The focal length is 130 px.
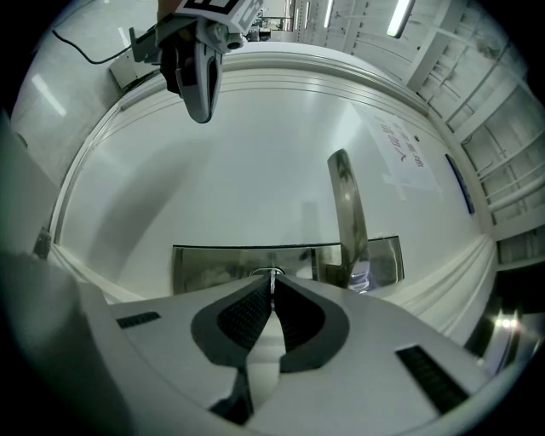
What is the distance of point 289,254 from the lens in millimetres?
151

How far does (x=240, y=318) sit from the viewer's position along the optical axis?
6.6 centimetres

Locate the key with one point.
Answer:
(272,274)

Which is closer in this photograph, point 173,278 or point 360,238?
point 360,238

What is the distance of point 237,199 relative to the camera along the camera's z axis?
0.178 metres

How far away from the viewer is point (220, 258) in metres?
0.148

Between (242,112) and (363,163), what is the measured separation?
281 mm

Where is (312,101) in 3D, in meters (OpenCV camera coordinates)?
(0.102, -0.303, 0.272)

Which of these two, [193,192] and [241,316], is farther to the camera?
[193,192]

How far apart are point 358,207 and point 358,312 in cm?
8.1

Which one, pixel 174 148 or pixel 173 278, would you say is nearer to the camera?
pixel 173 278

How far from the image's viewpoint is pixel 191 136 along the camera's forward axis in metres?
0.221

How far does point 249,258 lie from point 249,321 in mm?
79

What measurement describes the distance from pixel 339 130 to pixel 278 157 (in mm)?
164

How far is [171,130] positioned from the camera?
23.2 cm

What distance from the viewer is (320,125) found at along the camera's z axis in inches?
9.31

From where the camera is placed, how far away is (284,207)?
0.177 m

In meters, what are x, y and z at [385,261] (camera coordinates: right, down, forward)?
(0.165, 0.070, 0.150)
